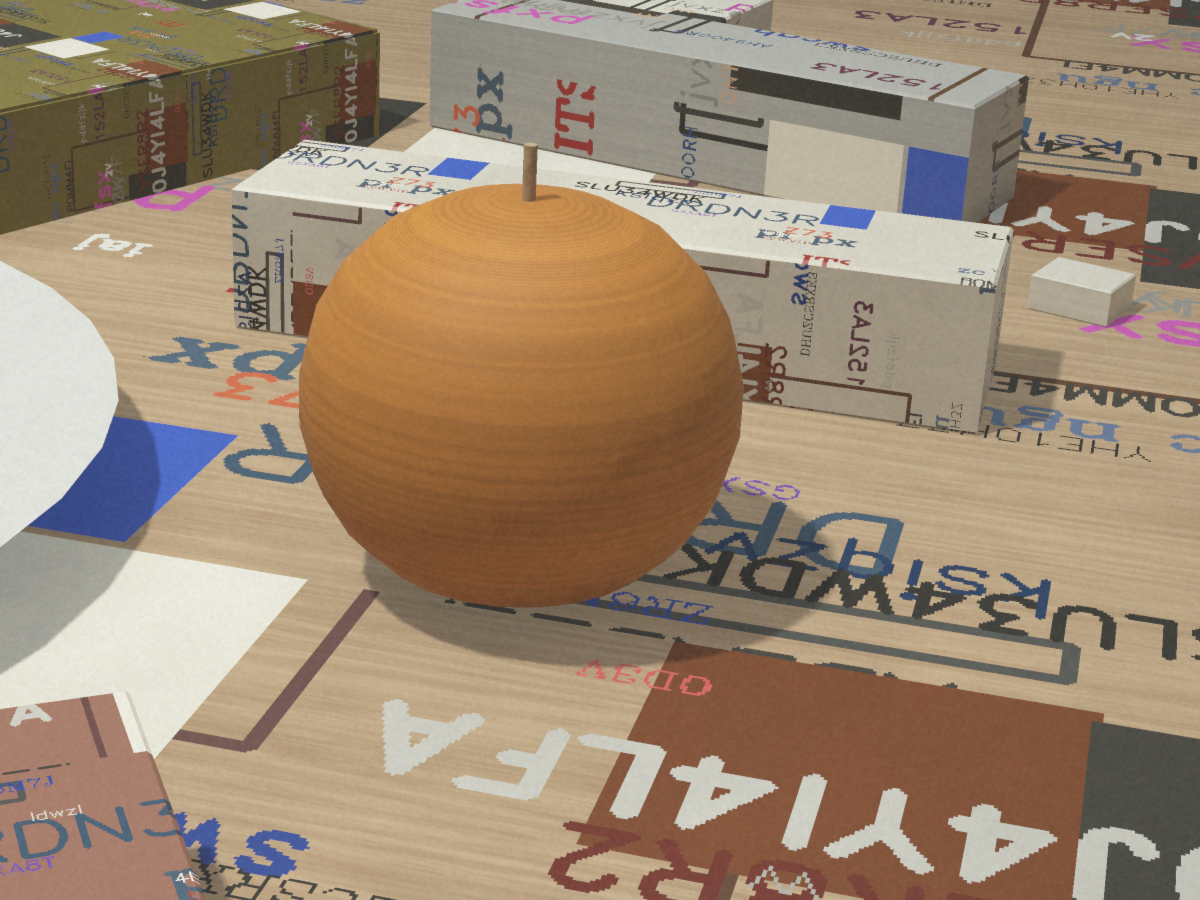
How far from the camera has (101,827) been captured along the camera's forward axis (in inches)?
11.42

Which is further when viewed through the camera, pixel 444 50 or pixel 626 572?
pixel 444 50

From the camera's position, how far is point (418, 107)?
0.73 m

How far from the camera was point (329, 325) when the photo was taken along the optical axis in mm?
390

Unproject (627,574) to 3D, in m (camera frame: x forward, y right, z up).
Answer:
(0.396, 0.005, -0.022)

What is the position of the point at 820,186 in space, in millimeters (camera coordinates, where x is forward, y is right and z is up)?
(651, 65, 78)

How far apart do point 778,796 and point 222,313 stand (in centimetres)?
24.4

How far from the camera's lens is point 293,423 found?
489 millimetres

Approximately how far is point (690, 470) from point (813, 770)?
0.06 meters

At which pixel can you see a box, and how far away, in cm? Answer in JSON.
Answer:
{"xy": [730, 105], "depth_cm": 65.7}

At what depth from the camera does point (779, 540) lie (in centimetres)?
44.7

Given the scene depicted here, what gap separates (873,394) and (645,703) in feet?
0.47

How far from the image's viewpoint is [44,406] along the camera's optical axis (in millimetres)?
448

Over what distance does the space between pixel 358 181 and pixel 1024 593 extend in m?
0.20

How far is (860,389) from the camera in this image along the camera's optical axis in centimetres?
50.4

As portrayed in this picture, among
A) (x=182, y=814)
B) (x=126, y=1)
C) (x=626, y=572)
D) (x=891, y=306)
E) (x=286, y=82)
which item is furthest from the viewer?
(x=126, y=1)

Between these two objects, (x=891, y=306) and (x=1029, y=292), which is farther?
(x=1029, y=292)

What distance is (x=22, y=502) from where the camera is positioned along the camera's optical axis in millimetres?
402
